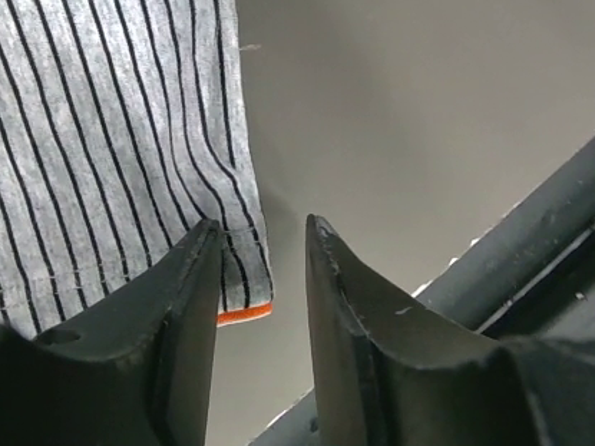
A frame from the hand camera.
Q1. Looking at the image, does the grey striped underwear sit to the right of the end effector?
A) Yes
B) No
A1. B

Q2. Give the along-axis distance from the fingertip plane to the grey striped underwear.
A2. 17 millimeters.

